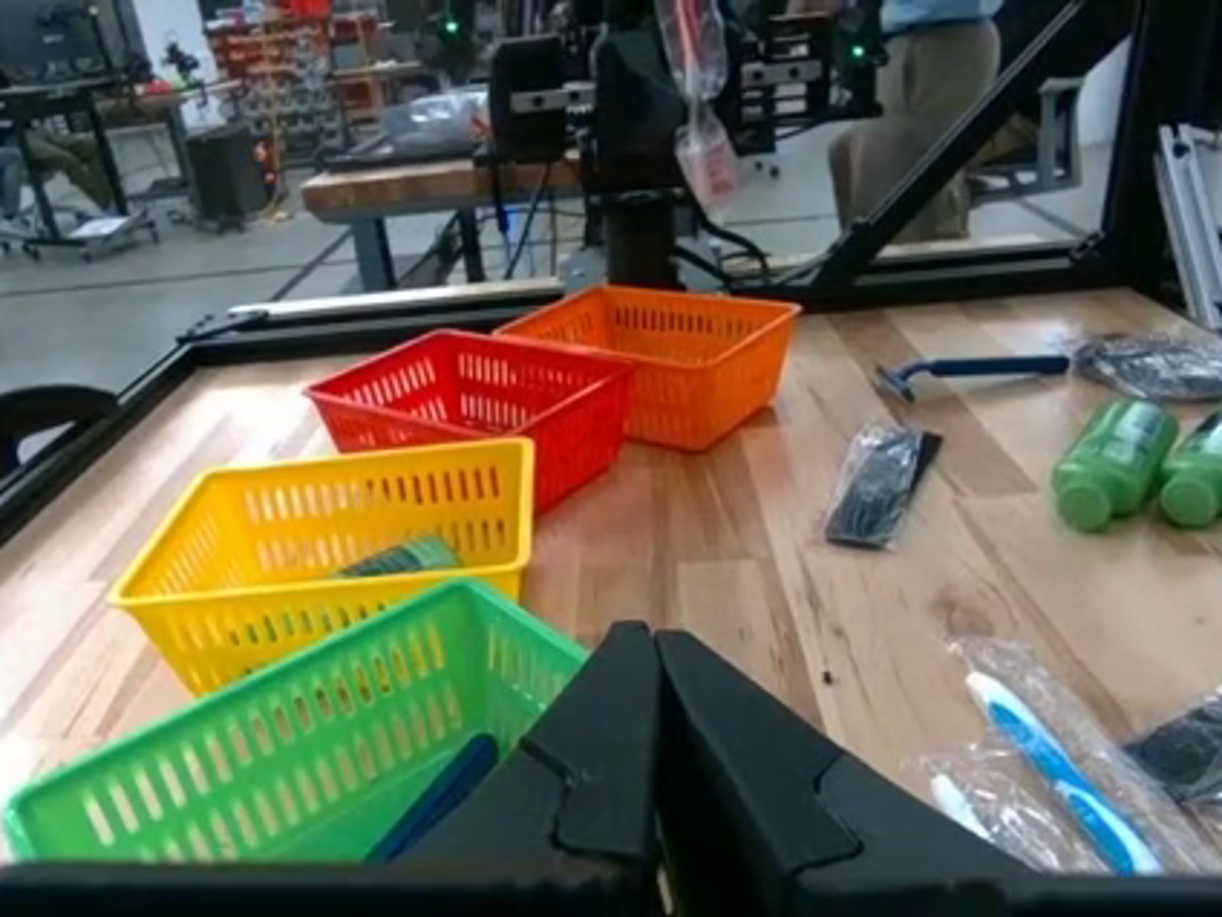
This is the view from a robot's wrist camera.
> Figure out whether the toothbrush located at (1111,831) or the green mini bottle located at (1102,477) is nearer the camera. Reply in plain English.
The toothbrush, it seems.
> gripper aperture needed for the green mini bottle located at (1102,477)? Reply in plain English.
Approximately 4.1 cm.
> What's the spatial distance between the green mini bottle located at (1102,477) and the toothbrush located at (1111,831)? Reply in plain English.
It's about 22.1 cm.
